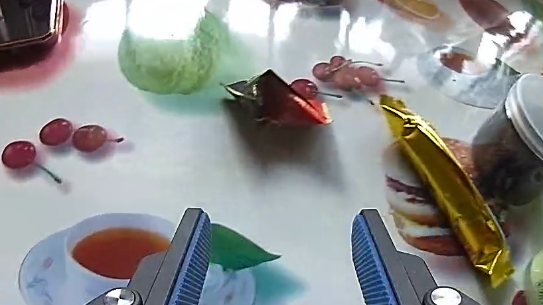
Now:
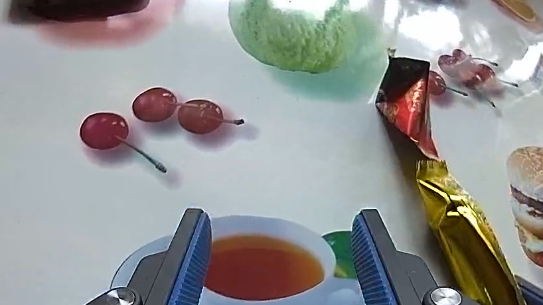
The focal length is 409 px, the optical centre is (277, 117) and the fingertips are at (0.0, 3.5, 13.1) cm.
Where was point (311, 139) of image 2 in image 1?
[179, 149]
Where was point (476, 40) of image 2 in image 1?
[359, 45]
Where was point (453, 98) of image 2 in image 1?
[324, 101]
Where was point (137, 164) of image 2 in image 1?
[42, 179]
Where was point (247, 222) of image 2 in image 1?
[120, 218]
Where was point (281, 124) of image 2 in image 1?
[154, 139]
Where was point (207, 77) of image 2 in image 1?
[97, 106]
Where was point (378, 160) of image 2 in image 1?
[238, 164]
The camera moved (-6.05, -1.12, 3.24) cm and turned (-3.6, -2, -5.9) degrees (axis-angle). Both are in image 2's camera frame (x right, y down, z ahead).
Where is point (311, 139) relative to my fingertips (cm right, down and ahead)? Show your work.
Match in image 1: (179, 149)
Lens distortion: small
Without the rotation = (179, 149) rotated by (3.6, 2, 5.9) degrees = (193, 114)
Parallax in x = 193 − 311 = -118 px
Pixels from centre = 193 − 277 = -84 px
Depth = (focal length × move right − pixels from centre × move ahead) ÷ parallax = (409 × (-6.05) − (-84) × 3.24) ÷ (-118) = (-2474.45 − (-272.16)) ÷ (-118) = -2202.29 ÷ (-118) = 18.7 cm
Right of the camera = (x − centre x) × depth ÷ focal length = (311 − 277) × 18.7 ÷ 409 = 1.6 cm
Down from the camera = (y − centre y) × depth ÷ focal length = (139 − 117) × 18.7 ÷ 409 = 1.0 cm
Offset = (right, down, depth) − fingertips = (1.6, 1.0, 18.7) − (0.0, 3.5, 13.1) = (1.6, -2.5, 5.6) cm
Between the fingers? no
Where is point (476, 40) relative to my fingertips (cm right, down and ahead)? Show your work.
Match in image 1: (359, 45)
Lens distortion: too large to triangulate
Estimated depth ≈ 25.7 cm
Right of the camera ≈ 13.8 cm
Down from the camera ≈ -5.3 cm
Offset = (right, down, depth) − fingertips = (13.8, -5.3, 25.7) − (0.0, 3.5, 13.1) = (13.8, -8.8, 12.6) cm
Between the fingers? no
